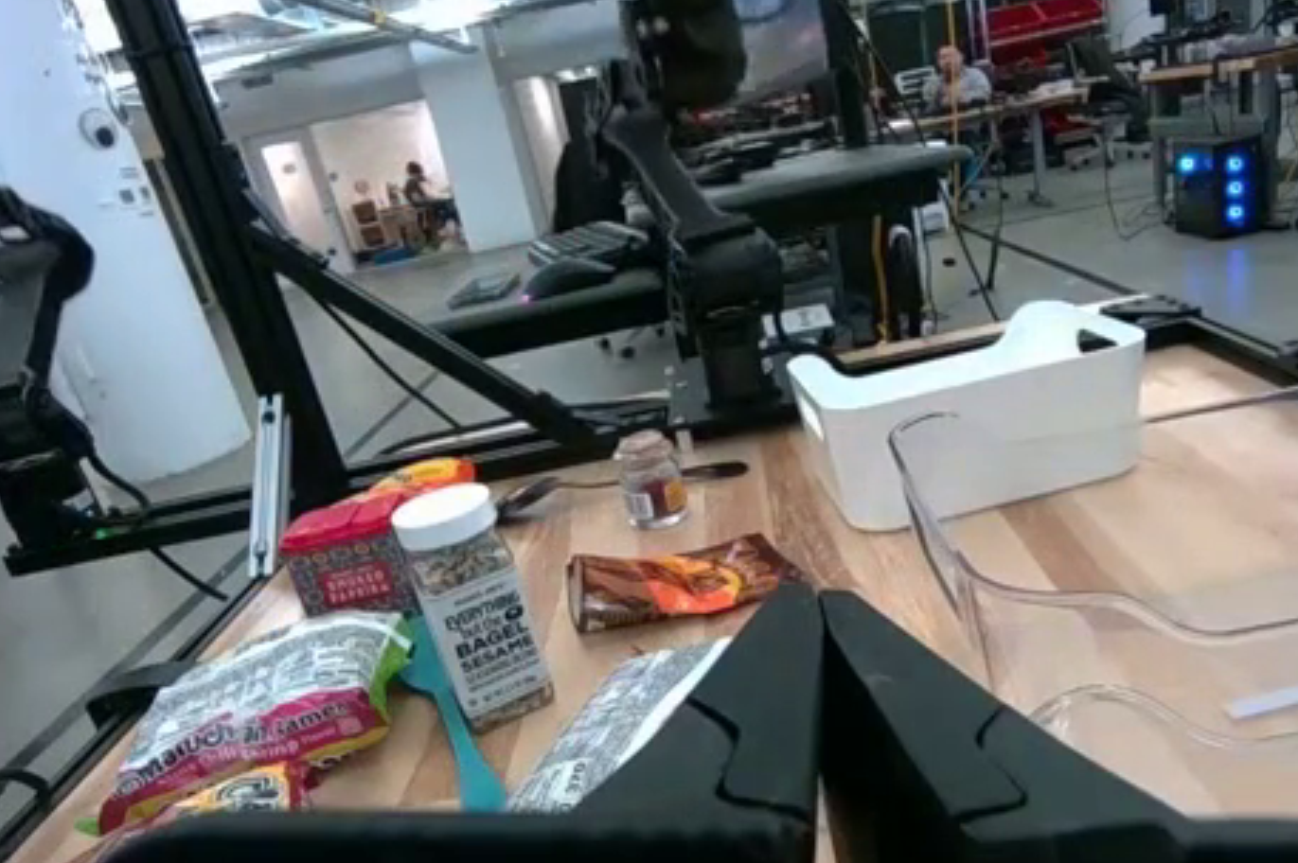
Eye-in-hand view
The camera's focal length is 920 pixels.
Give the true size of the seasoning bottle located at 458,554 along its longest axis. Use millimeters. No need to be exact.
Answer:
113 millimetres
Teleop here, how wide is the seasoning bottle located at 458,554 so I can set the jaws? Use millimeters. No need to be exact.
Answer:
44 millimetres
Depth reading at the seasoning bottle located at 458,554? Use millimeters. No need to be exact.
Answer:
408 millimetres
